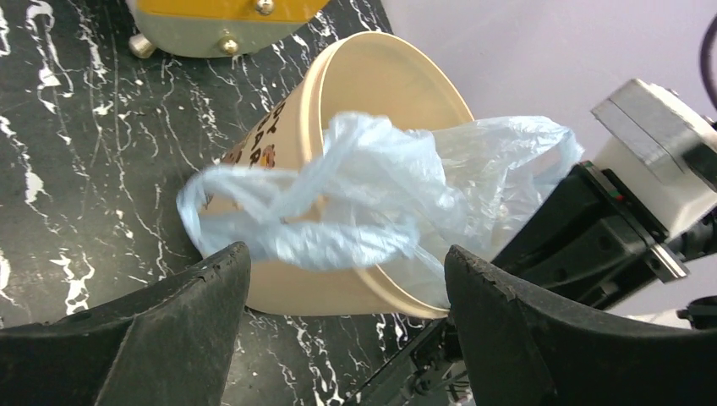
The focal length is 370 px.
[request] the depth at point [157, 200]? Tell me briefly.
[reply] Estimated at 380 millimeters.
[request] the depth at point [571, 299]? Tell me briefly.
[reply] Estimated at 233 millimeters.
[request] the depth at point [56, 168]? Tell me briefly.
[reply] Estimated at 327 millimeters.
